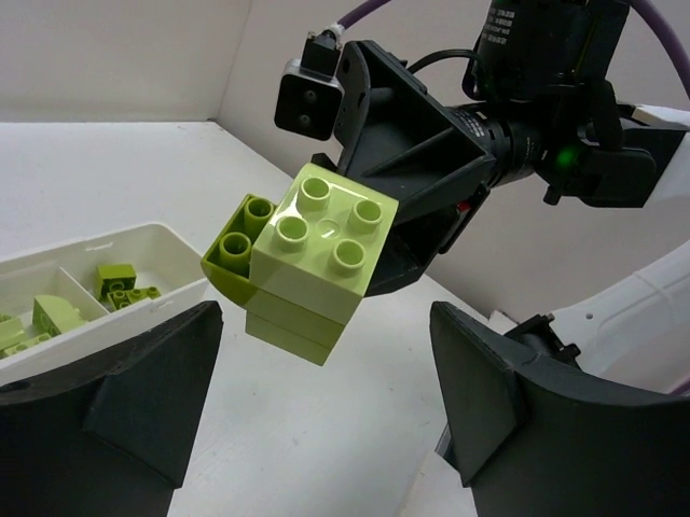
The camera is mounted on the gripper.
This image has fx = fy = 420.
- how far ahead of the gripper tips is the white tray at (60, 269) along its axis
- ~14.6 cm
- How far off are the gripper fingertips from the yellow-green lego at (317, 250)?
- ~3.9 cm
- Which direction, left or right, aligns the end effector with the white tray at (60, 269)?
- left
